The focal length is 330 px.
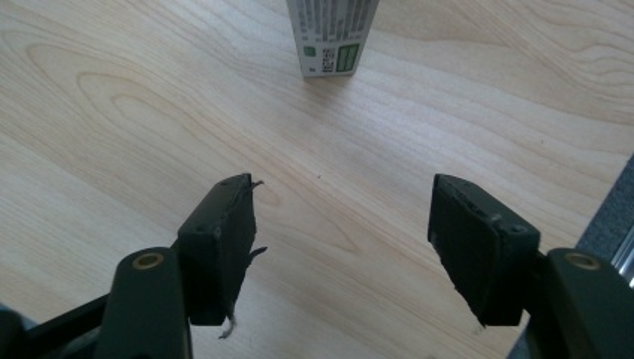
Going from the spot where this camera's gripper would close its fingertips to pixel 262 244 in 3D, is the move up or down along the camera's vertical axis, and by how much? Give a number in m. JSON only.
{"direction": "down", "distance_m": 0.029}

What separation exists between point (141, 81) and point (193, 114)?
1.27 inches

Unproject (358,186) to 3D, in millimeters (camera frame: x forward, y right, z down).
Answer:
(173, 22, 4)

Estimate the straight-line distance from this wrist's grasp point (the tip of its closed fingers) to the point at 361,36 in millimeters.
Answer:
61

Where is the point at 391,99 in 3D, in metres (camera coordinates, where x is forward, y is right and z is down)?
(0.171, 0.039, -0.042)

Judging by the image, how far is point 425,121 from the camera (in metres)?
0.172

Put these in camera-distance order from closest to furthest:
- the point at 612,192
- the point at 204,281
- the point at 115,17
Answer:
1. the point at 204,281
2. the point at 115,17
3. the point at 612,192

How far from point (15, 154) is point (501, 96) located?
10.23 inches

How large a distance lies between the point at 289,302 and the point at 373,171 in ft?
0.276

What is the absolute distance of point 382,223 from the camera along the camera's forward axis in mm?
174

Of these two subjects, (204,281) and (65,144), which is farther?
(65,144)

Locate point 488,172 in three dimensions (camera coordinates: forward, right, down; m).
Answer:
(0.174, 0.092, -0.003)

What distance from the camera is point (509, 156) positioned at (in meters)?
0.173

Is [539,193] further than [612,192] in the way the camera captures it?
No

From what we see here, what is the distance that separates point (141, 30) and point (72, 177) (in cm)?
8.6

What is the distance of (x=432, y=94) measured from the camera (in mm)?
172

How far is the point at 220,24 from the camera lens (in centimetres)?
16.9

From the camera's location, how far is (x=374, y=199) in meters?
0.174

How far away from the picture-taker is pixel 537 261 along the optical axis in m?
0.070

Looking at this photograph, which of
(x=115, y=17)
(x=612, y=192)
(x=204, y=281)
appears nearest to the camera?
(x=204, y=281)

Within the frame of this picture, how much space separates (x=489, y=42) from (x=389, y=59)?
54mm

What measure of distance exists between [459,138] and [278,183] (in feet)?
0.325

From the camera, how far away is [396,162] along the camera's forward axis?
173mm

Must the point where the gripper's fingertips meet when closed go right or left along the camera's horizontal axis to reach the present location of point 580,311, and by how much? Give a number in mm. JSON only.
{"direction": "right", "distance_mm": 34}

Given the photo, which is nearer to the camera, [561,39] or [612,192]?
[561,39]

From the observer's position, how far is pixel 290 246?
17.4 centimetres

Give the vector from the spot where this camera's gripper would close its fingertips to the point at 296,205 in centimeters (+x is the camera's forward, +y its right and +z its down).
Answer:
(6.1, -1.9, 0.8)
